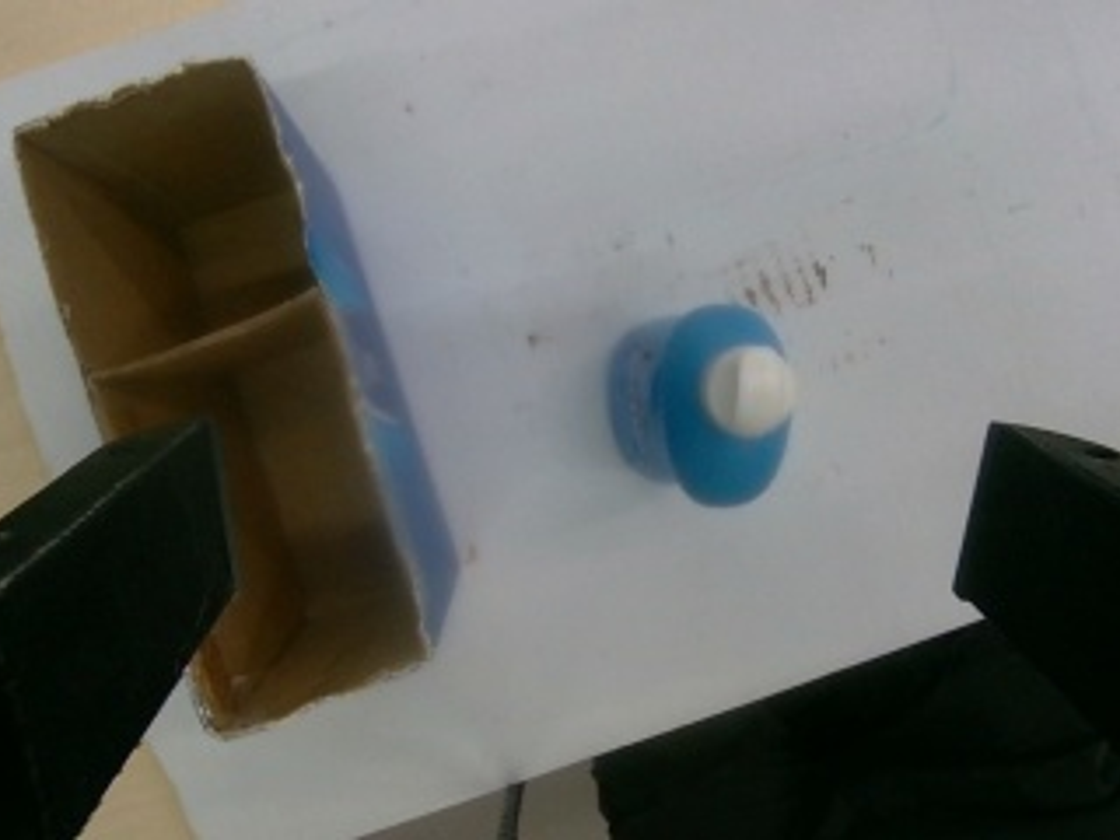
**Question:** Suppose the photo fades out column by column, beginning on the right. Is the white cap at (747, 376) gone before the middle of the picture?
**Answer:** yes

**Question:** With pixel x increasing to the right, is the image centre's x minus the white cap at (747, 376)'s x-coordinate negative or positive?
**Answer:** negative

